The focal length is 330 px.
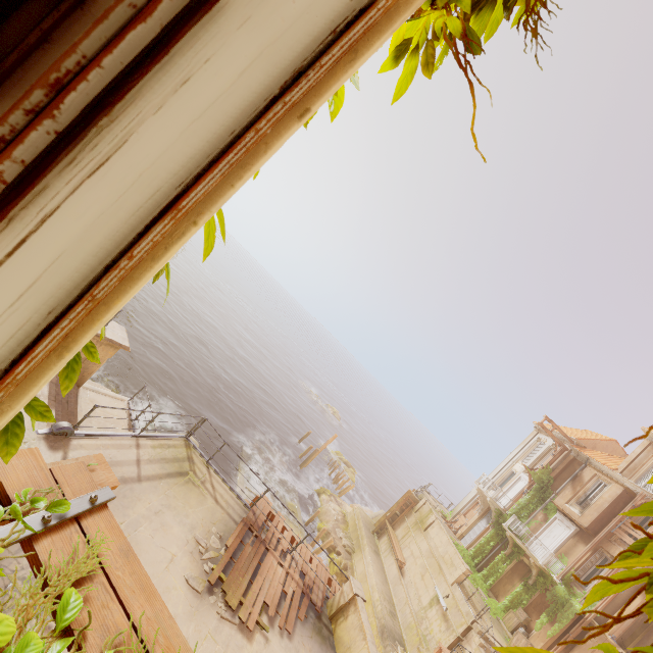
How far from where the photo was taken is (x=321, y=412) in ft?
225

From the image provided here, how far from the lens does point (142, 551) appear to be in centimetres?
726

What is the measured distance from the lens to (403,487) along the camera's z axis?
250 feet

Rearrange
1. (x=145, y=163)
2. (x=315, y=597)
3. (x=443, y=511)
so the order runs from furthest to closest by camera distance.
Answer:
(x=443, y=511) → (x=315, y=597) → (x=145, y=163)

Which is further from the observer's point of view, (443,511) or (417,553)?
(443,511)

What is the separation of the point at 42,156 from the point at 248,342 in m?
70.4

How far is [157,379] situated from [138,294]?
17.5 m

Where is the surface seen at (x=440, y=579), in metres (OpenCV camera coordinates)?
(7.52, 16.70, 21.59)

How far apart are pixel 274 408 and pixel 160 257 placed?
163ft

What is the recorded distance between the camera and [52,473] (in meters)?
2.04

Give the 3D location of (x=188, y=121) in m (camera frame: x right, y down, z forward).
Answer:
(-0.21, -0.31, 0.49)

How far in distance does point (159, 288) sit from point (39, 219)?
5657 cm

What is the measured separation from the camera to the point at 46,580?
5.31 feet

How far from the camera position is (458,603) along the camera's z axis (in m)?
19.4

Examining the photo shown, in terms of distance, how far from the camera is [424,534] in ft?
84.0

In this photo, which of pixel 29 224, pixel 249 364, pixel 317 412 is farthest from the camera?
pixel 317 412

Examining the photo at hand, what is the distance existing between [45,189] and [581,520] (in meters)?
31.7

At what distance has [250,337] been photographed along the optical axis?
244 ft

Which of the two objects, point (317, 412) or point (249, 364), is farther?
point (317, 412)

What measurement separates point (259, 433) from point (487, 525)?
23792 mm

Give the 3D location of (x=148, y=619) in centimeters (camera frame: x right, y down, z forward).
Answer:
(-99, 163, 181)

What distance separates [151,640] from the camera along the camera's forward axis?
1750mm

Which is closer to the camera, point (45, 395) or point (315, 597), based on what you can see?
point (45, 395)
